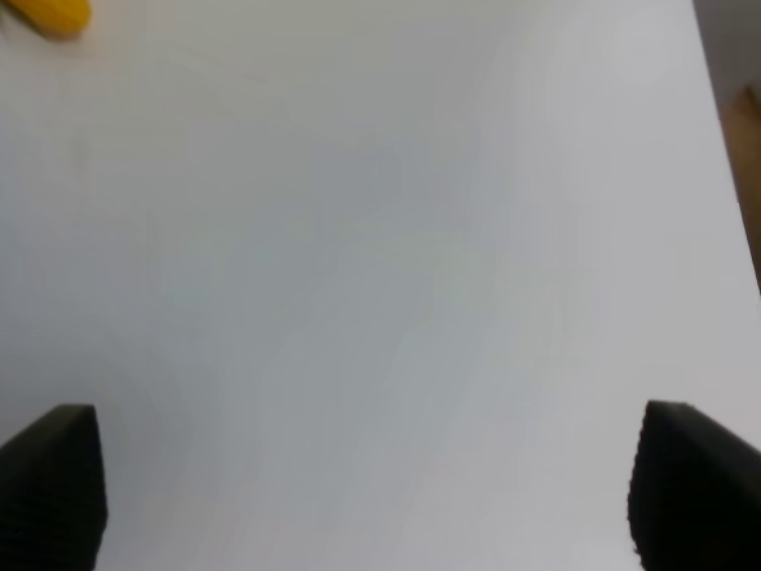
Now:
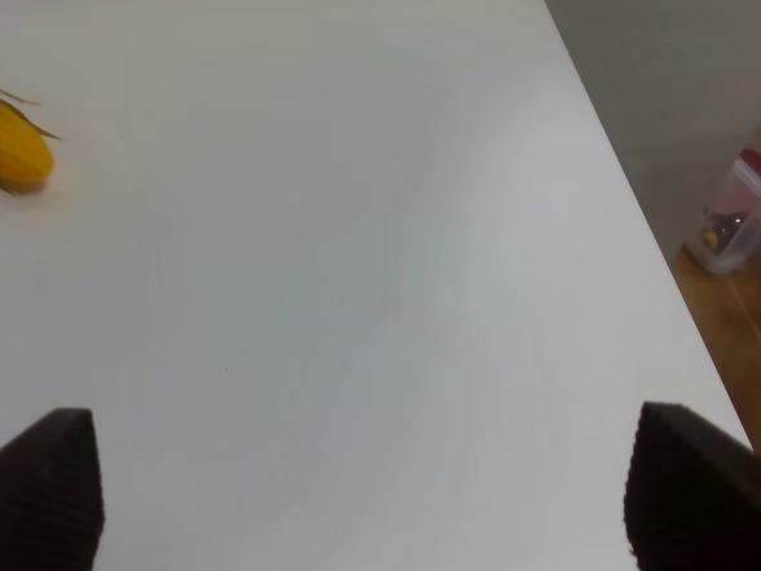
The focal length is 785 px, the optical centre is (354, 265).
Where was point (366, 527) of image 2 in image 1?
[391, 429]
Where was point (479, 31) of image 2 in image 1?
out of view
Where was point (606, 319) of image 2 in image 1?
[657, 235]
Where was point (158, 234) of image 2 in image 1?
[200, 100]
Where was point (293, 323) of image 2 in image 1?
[336, 214]
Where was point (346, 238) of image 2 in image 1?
[397, 121]
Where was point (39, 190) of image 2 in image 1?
[76, 38]
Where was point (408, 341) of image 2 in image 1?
[451, 244]
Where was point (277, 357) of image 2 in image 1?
[317, 250]
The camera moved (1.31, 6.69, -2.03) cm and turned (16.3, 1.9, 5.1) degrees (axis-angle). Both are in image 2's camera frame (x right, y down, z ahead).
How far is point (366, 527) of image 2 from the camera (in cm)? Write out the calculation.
In image 1: (391, 429)
Lens distortion: small
Without the rotation = (391, 429) rotated by (-16.3, -1.9, -5.1) degrees = (394, 680)
Shift in y = 680 - 527 = 153 px
Pixels from centre = 680 - 265 = 415 px
Depth = (focal length * move down - pixels from centre * move ahead) / shift = (785 * 6.69 - 415 * (-2.03)) / 153 = (5251.65 - (-842.45)) / 153 = 6094.1 / 153 = 39.8 cm
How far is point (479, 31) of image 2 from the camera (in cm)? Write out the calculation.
In image 1: out of view, so can't triangulate
Estimated depth: about 65.7 cm
